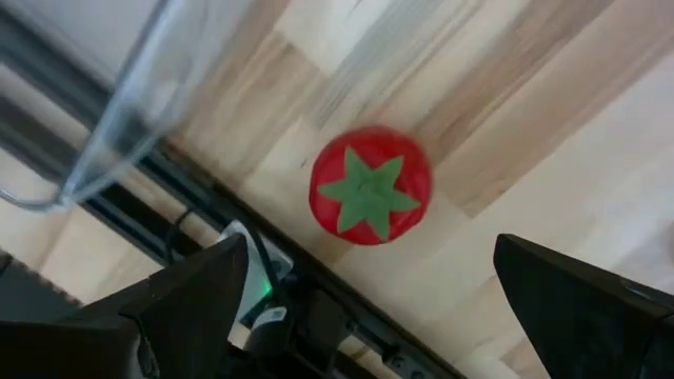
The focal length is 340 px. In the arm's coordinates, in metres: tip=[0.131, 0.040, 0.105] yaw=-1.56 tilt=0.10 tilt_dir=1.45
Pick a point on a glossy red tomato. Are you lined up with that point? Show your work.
Glossy red tomato: at (371, 186)
Where the gripper would land: (373, 192)
Offset right in the picture ≈ -0.001 m
Offset up in the picture ≈ 0.002 m
Picture right, in the arm's axes = (cos(yaw), sin(yaw)) = (cos(-1.56), sin(-1.56)) = (0.011, -1.000)
Picture up, in the arm's axes = (-sin(yaw), cos(yaw)) = (1.000, 0.011)
Move = offset right * picture right + offset up * picture up = -0.001 * (0.011, -1.000) + 0.002 * (1.000, 0.011) = (0.002, 0.001) m
Target = tip + move = (0.131, 0.040) + (0.002, 0.001) = (0.133, 0.041) m
Length of the move = sqrt(0.002^2 + 0.001^2) = 0.002 m
Lined up (within 0.02 m)? 0.002 < 0.02, so yes
